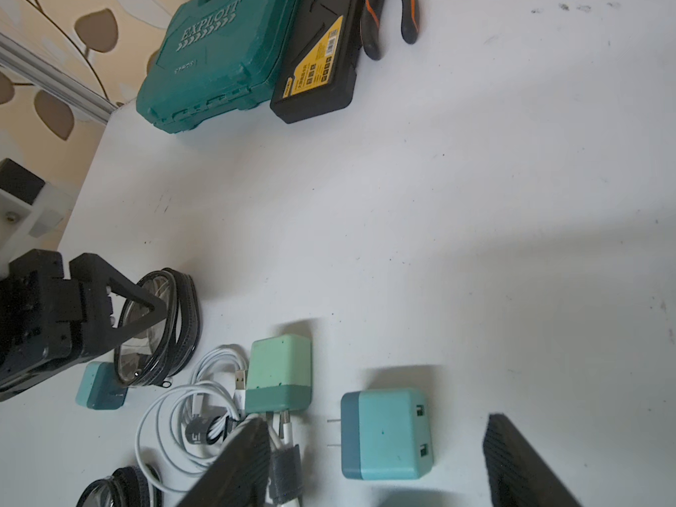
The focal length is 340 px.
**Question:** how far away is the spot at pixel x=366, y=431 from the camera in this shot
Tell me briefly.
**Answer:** It's 18.5cm away.

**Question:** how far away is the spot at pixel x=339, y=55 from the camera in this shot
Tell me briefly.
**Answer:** It's 31.9cm away.

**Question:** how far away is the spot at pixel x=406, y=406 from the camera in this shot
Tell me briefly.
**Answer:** It's 17.8cm away.

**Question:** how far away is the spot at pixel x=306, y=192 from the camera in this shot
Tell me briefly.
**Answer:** It's 31.9cm away.

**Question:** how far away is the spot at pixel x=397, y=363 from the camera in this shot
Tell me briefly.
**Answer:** It's 21.6cm away.

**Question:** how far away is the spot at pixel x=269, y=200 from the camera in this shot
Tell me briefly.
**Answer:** It's 34.7cm away.

